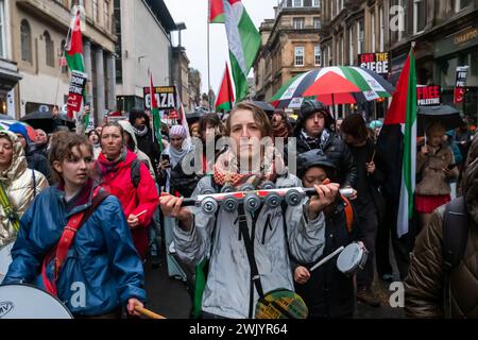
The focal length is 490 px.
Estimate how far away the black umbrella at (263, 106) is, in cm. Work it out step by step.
Edges: (253, 100), (271, 116)
Actual size ≈ 28.1 cm
Size in pixels = sqrt((271 - 253)^2 + (116 - 100)^2) = 24 px
Depth = focal length * actual size / size in pixels = 490 * 28.1 / 24 = 573.7 cm
